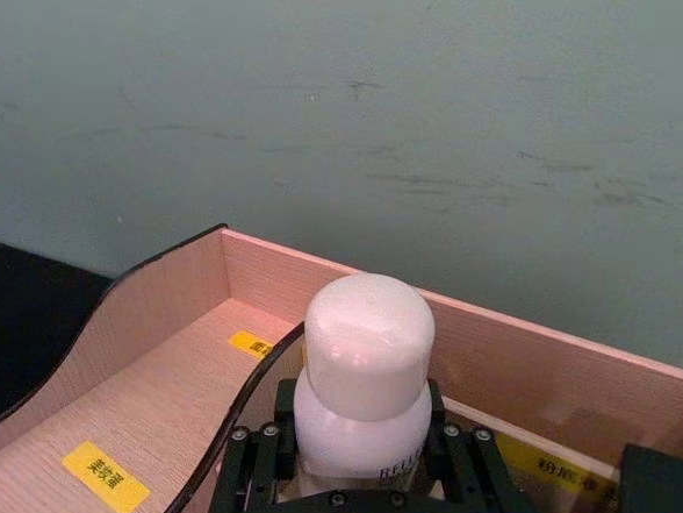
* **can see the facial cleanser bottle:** Y
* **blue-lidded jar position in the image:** Blue-lidded jar not found
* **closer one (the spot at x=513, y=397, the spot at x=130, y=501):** spot at x=130, y=501
